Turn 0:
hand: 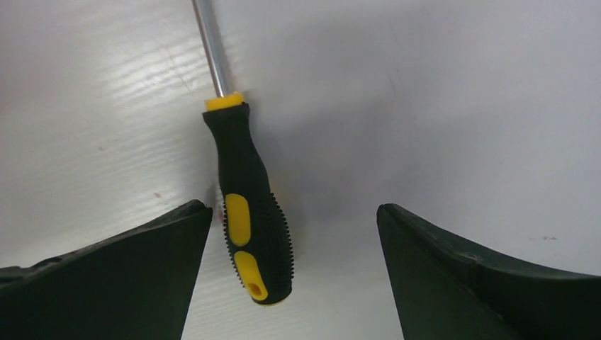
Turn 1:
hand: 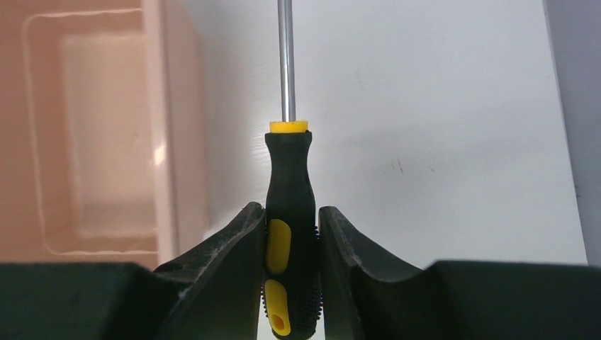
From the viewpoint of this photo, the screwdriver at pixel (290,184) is 12.1 cm away.
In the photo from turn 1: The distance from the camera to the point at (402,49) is 33.8 cm.
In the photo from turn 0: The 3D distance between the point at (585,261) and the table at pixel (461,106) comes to 14.3 cm.
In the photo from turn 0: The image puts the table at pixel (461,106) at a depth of 15.4 cm.
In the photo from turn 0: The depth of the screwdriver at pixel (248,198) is 13.2 cm.
